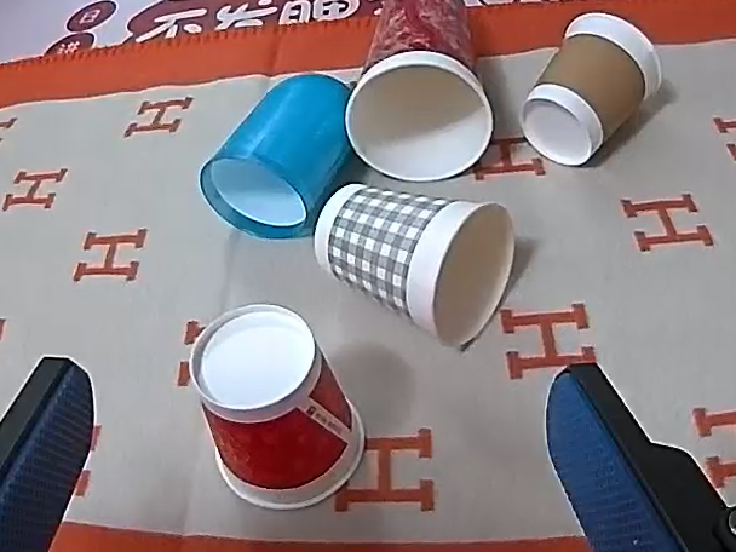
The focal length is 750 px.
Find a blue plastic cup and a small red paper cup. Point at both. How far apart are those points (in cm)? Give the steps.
Blue plastic cup: at (275, 172), depth ≈ 43.7 cm
Small red paper cup: at (288, 435), depth ≈ 30.5 cm
Offset across the image ≈ 11.4 cm
Depth offset = 43.7 - 30.5 = 13.2 cm
Total distance = sqrt(offset across the image^2 + depth offset^2) = sqrt(11.4^2 + 13.2^2) = 17.4 cm
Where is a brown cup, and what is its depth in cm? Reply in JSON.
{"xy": [604, 69], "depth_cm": 45.1}
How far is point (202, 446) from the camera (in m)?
0.371
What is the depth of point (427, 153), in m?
0.488
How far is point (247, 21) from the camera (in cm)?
71.1
